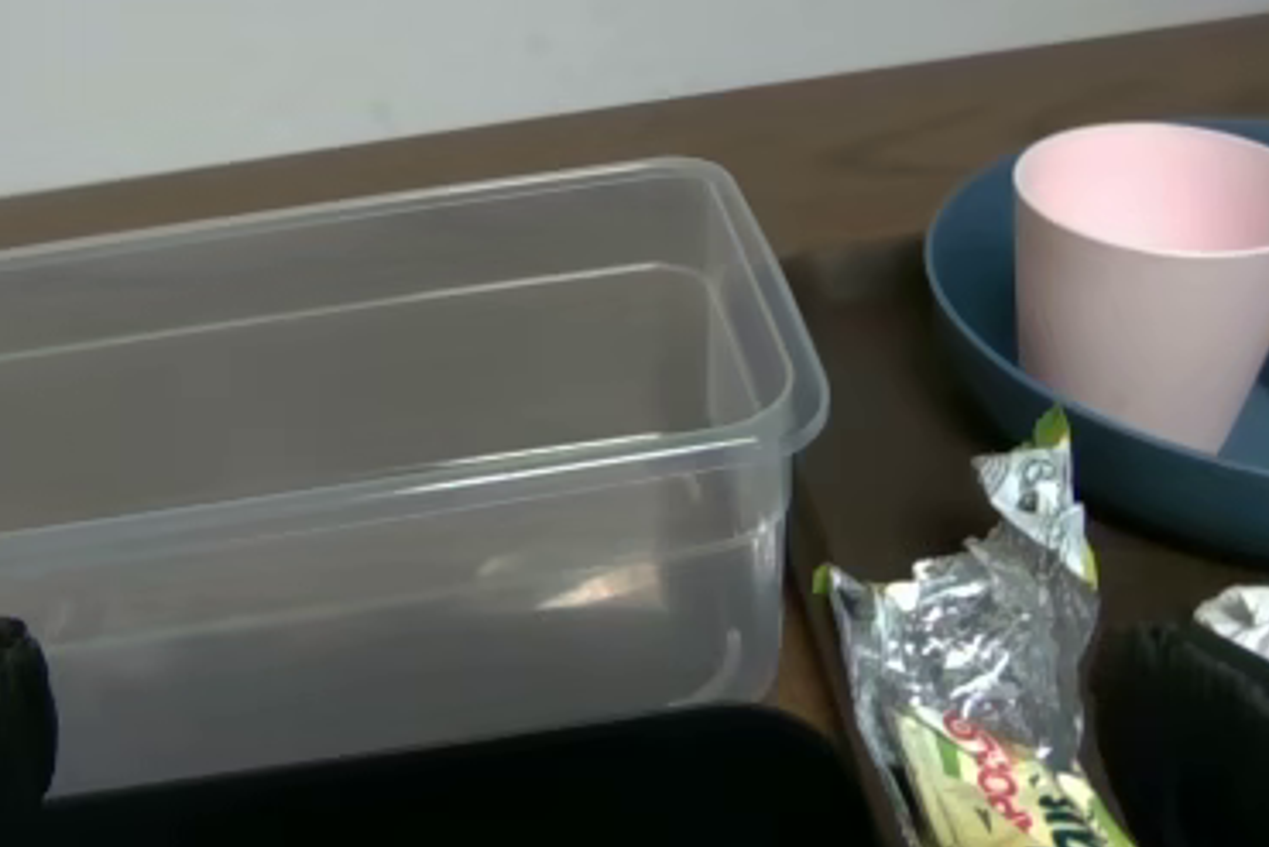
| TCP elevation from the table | 160mm |
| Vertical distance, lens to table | 237mm |
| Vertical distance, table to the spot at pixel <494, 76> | 27mm |
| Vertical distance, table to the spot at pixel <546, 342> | 42mm |
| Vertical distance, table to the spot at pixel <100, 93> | 50mm |
